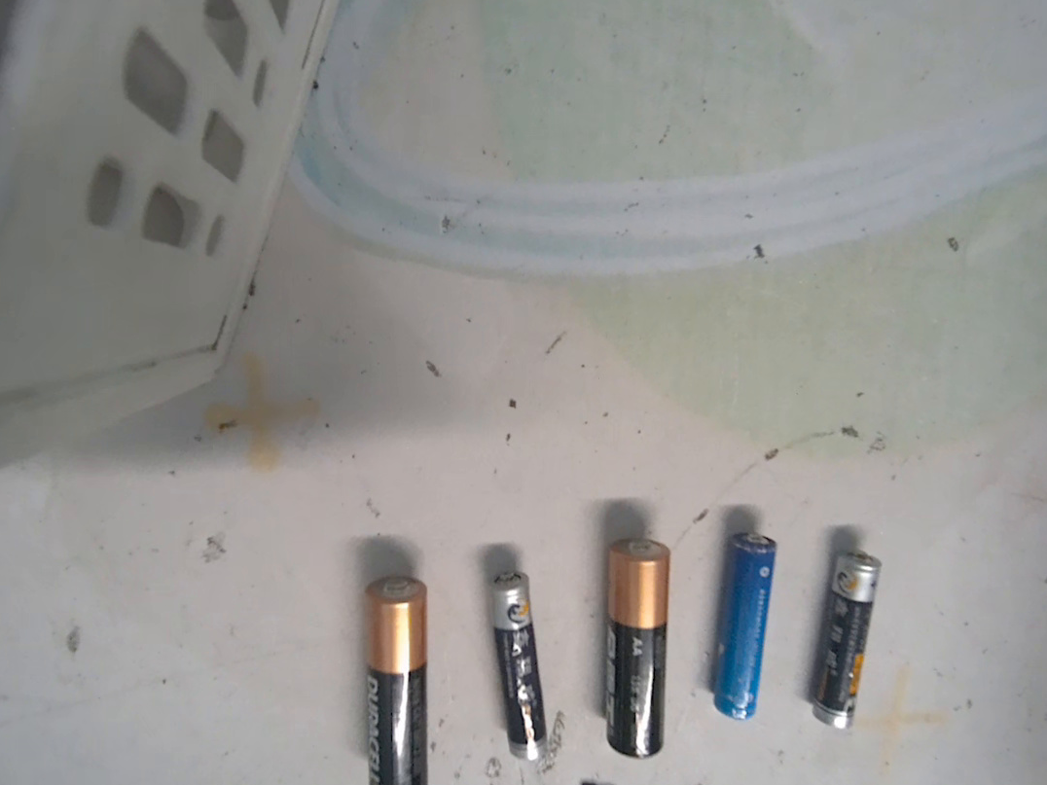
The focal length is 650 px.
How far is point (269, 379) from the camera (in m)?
0.14
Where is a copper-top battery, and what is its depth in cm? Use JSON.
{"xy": [392, 595], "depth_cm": 14.4}
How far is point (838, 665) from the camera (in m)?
0.17
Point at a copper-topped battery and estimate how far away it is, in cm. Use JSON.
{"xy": [639, 559], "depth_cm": 14.9}
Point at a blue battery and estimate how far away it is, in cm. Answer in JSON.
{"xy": [749, 551], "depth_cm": 15.6}
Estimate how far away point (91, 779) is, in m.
0.15
